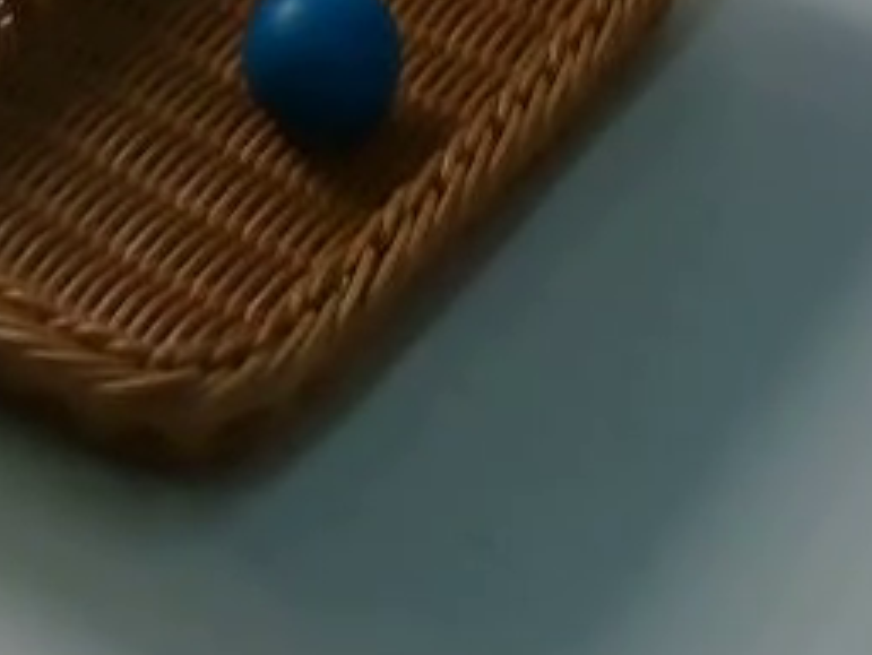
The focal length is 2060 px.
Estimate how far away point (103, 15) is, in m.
0.603
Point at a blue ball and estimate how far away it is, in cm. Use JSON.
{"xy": [320, 52], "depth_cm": 54.1}
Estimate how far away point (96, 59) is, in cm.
59.0
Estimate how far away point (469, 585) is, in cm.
48.5
